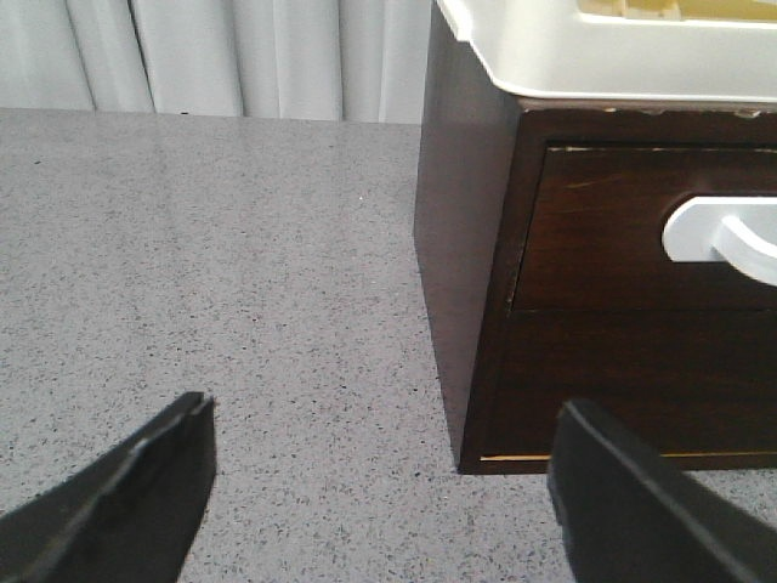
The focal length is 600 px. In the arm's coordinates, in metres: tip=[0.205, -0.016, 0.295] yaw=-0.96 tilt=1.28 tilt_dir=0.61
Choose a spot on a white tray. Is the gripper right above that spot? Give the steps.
White tray: pixel (583, 50)
Going straight down, the gripper lands: below the picture
Gap right in the picture ≈ 0.066 m
Gap up in the picture ≈ 0.140 m
Picture right, in the arm's axes = (cos(yaw), sin(yaw)) = (cos(-0.96), sin(-0.96)) = (0.574, -0.819)
Picture up, in the arm's axes = (-sin(yaw), cos(yaw)) = (0.819, 0.574)
Move = gap right · picture right + gap up · picture up = 0.066 · (0.574, -0.819) + 0.140 · (0.819, 0.574) = (0.153, 0.026) m
Goal = tip + move = (0.205, -0.016) + (0.153, 0.026) = (0.358, 0.010) m
Length of the move = √(0.153² + 0.026²) = 0.155 m
Lined up (within 0.02 m)? 0.155 ≥ 0.02, so no
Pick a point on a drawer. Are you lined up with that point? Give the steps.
Drawer: pixel (631, 242)
Going straight down, the gripper lands: below the picture
Gap right in the picture ≈ 0.102 m
Gap up in the picture ≈ 0.132 m
Picture right, in the arm's axes = (cos(yaw), sin(yaw)) = (cos(-0.96), sin(-0.96)) = (0.574, -0.819)
Picture up, in the arm's axes = (-sin(yaw), cos(yaw)) = (0.819, 0.574)
Move = gap right · picture right + gap up · picture up = 0.102 · (0.574, -0.819) + 0.132 · (0.819, 0.574) = (0.167, -0.008) m
Goal = tip + move = (0.205, -0.016) + (0.167, -0.008) = (0.372, -0.024) m
Length of the move = √(0.167² + (-0.008)²) = 0.167 m
Lined up (within 0.02 m)? 0.167 ≥ 0.02, so no
